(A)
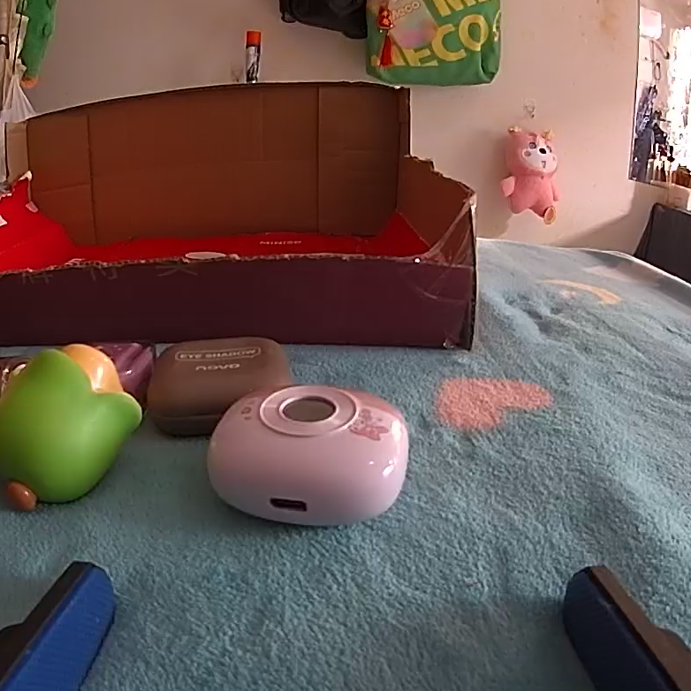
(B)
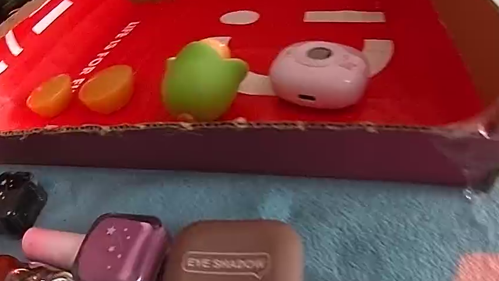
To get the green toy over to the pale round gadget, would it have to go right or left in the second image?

right

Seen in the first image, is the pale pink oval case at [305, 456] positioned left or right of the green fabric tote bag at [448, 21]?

left

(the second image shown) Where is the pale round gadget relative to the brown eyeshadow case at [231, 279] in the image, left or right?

right

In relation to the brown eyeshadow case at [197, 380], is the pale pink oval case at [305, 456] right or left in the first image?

right

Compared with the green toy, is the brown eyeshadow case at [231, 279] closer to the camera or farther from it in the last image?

closer

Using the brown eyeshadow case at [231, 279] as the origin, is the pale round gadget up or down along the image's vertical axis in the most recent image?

up

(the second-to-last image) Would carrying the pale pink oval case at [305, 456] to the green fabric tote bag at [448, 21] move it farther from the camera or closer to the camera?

farther

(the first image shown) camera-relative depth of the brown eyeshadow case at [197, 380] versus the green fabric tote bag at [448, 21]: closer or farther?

closer

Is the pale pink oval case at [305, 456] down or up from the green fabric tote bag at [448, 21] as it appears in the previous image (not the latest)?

down

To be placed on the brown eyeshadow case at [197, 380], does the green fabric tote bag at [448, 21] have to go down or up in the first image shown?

down

